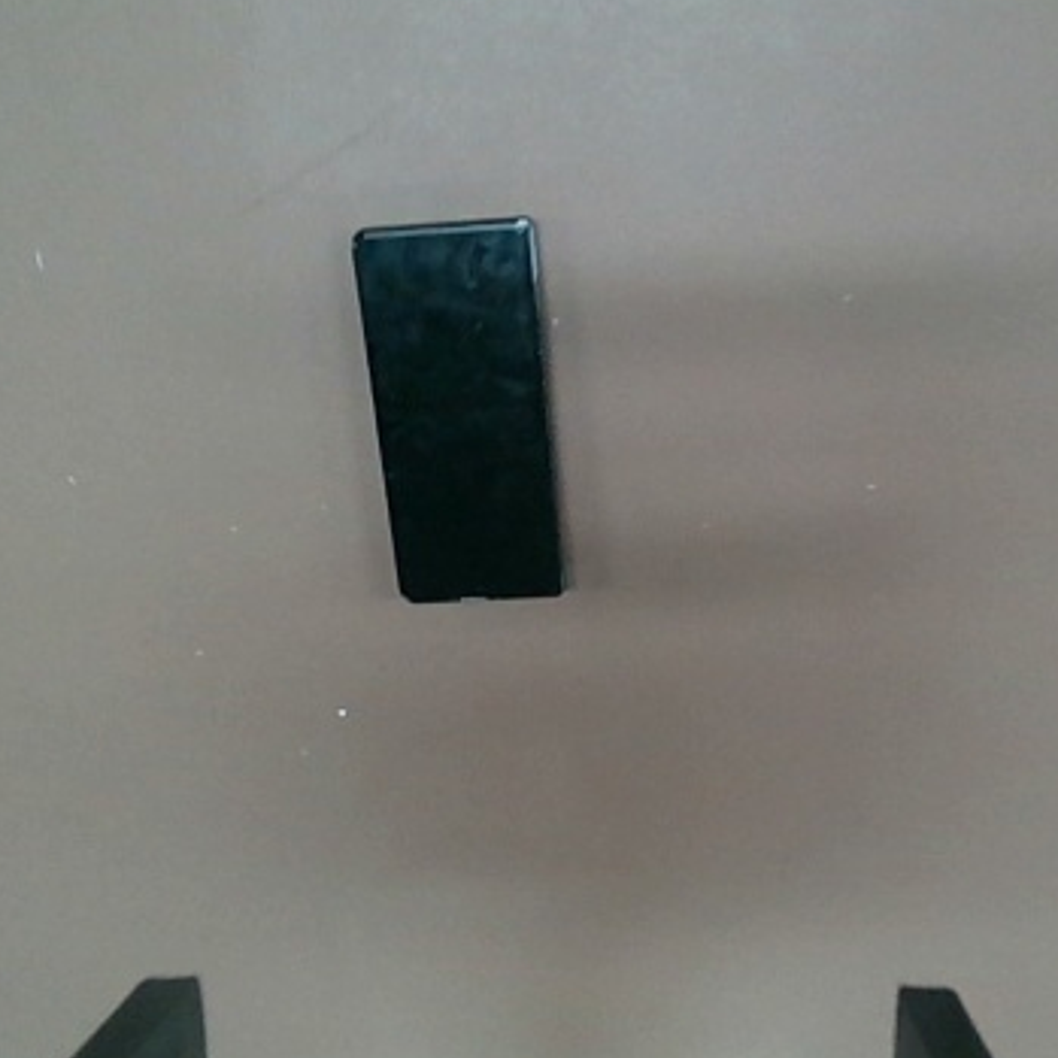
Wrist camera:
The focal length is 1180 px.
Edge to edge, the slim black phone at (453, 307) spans 7.0 centimetres.
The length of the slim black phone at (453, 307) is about 15.5 centimetres.
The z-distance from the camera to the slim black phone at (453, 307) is 46.5 centimetres.
